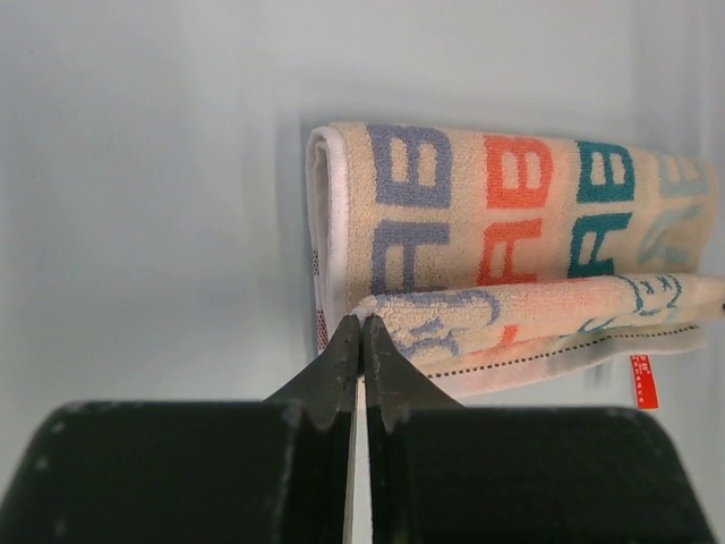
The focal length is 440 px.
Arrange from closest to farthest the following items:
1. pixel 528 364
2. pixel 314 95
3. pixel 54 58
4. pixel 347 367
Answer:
pixel 347 367 < pixel 54 58 < pixel 314 95 < pixel 528 364

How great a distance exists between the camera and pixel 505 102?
0.721 ft

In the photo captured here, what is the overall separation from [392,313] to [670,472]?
121 mm

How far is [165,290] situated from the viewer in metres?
0.15

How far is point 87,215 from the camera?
0.14 m

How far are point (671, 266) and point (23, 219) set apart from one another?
31.9 cm

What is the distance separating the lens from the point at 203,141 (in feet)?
0.52

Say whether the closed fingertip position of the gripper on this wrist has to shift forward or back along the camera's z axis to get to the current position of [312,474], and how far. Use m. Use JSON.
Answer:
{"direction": "back", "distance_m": 0.106}

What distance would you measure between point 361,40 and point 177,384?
154mm

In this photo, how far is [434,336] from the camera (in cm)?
16.7

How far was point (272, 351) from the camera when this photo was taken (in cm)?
17.1

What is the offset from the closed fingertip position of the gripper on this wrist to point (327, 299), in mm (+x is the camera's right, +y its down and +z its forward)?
(-12, -6, 20)

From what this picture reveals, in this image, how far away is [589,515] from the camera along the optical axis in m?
0.03

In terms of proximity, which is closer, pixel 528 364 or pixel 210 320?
pixel 210 320

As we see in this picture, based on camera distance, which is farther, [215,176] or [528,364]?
[528,364]

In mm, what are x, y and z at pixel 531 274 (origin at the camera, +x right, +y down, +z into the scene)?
(81, 3, 215)

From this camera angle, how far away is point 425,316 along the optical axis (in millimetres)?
160

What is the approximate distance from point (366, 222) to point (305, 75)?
0.06m

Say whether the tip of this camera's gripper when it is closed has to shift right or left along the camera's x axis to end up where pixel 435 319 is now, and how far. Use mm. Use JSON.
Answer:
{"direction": "right", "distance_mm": 28}

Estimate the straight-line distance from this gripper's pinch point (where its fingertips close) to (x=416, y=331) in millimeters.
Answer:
24

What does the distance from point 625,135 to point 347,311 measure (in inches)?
8.14

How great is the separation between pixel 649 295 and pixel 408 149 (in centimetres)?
15.0

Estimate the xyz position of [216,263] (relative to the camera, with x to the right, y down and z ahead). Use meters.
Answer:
(-0.053, -0.002, 0.162)

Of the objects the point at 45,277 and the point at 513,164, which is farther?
the point at 513,164

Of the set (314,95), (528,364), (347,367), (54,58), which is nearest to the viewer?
(347,367)

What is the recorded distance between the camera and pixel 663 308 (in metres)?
0.23

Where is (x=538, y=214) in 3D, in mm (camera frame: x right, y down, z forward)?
(80, -24, 203)
